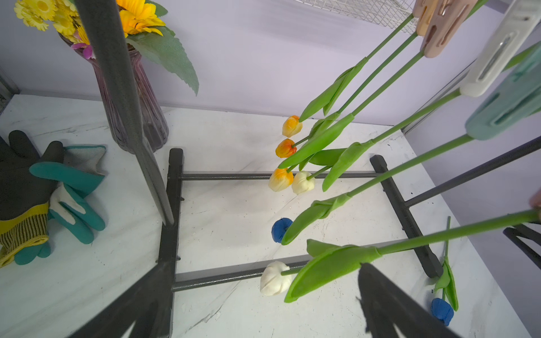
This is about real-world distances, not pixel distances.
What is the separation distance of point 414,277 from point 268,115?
542 mm

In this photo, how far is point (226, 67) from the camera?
0.464 meters

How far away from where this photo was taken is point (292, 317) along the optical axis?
0.334 metres

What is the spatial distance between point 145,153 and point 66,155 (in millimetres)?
334

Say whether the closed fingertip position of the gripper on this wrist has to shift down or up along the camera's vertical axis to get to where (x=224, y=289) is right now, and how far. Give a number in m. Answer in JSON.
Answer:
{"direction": "down", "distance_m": 0.148}

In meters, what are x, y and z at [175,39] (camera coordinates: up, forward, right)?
(0.156, 0.249, -0.118)

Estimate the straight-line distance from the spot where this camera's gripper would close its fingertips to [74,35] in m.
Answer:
0.313

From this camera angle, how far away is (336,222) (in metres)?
0.454

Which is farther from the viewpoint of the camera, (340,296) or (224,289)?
(340,296)

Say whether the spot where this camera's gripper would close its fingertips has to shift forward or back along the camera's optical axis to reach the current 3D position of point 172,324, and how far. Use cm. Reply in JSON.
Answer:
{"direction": "forward", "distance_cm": 19.2}

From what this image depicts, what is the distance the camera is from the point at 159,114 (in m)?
0.390

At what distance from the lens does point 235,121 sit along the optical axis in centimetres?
52.5

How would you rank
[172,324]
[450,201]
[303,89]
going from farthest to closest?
1. [450,201]
2. [303,89]
3. [172,324]

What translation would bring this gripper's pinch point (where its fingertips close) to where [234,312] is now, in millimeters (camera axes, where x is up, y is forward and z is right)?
(-176, 220, -53)

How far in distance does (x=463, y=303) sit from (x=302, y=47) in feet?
2.217

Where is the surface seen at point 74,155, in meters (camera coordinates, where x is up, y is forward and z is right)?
(0.021, 0.360, -0.364)

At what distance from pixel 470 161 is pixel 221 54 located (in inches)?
31.35

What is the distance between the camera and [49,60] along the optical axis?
15.18 inches

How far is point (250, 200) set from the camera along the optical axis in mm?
421

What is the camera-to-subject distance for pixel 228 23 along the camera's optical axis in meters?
0.390

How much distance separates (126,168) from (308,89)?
0.489 metres

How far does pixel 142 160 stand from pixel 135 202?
0.241 metres

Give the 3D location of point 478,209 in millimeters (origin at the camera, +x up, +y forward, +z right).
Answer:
(-124, 581, 650)

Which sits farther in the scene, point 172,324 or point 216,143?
point 216,143

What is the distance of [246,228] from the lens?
390 mm

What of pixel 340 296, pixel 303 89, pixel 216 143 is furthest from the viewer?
pixel 303 89

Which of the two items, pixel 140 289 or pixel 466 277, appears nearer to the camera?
pixel 140 289
